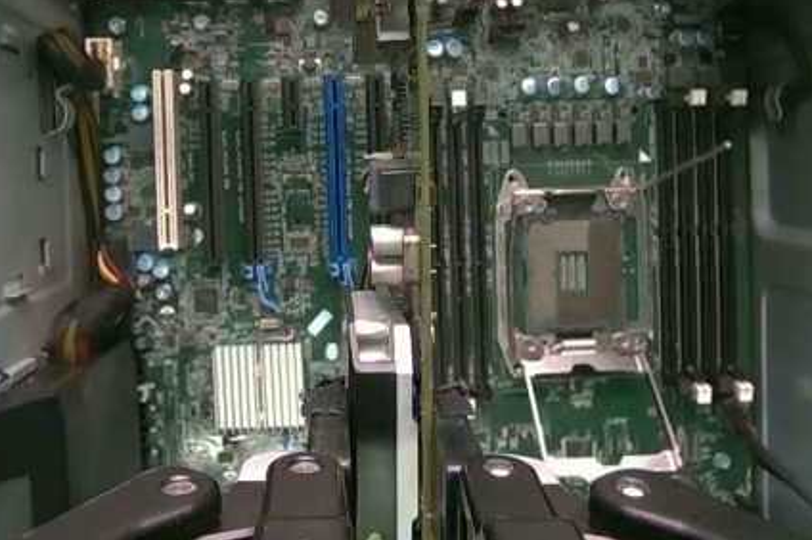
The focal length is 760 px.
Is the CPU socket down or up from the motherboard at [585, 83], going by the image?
down

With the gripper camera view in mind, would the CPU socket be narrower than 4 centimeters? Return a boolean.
False

